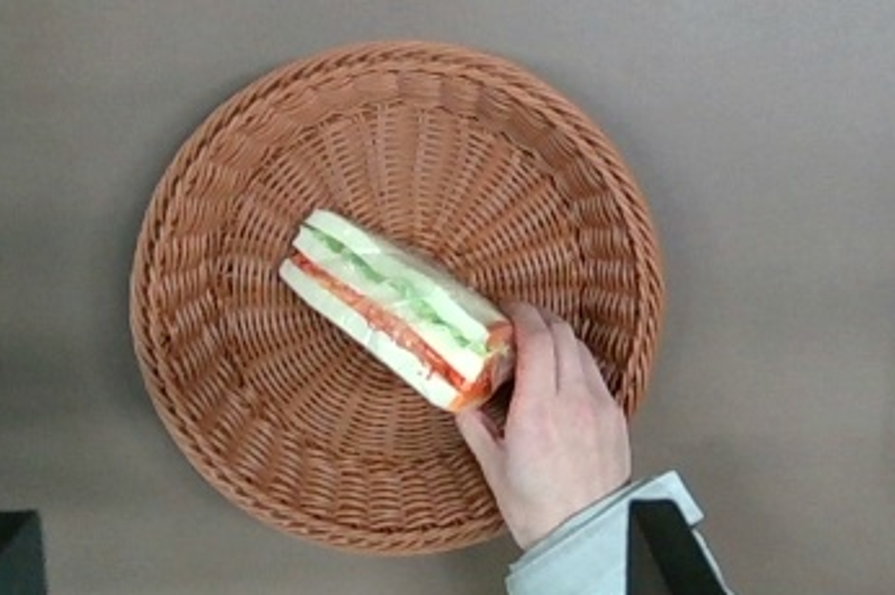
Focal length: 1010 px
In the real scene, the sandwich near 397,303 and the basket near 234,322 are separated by 13 cm, point to point.
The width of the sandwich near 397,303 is 5 cm.
